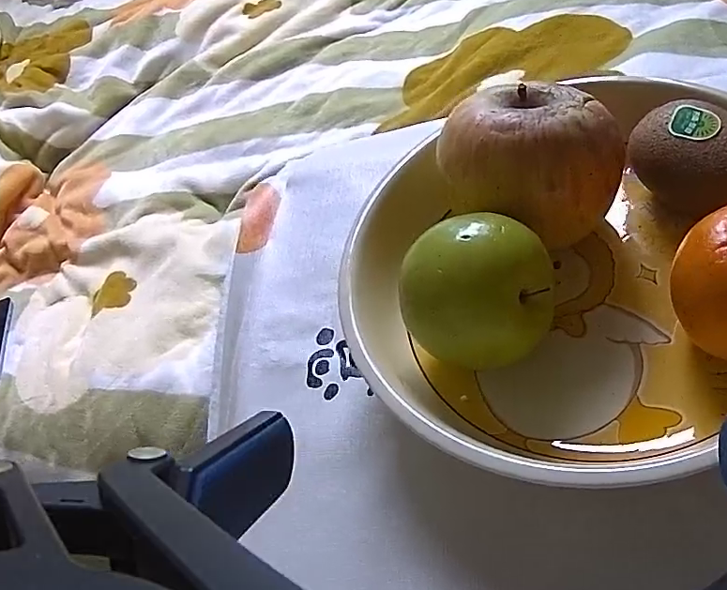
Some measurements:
> Which is farther away in this picture, the surface at (219, 417) or the surface at (455, 536)?
surface at (219, 417)
> Which is closer: the surface at (53, 137), the surface at (56, 354)?
surface at (56, 354)
> How far does the surface at (113, 508) lie from the point of view of this shot, in metres? Digits only.
0.093
> camera to the surface at (465, 366) distance pls
(Unit: metres) Digits only.
0.237
> Could you tell me how far apart the surface at (455, 536) and the surface at (56, 354) really are, in metres? Digits only.
0.532
> How much distance separates the camera from the surface at (54, 432), in metres? Digits only.
0.574
> dist the surface at (113, 508) to the surface at (54, 432), in metres? Digits only.
0.546
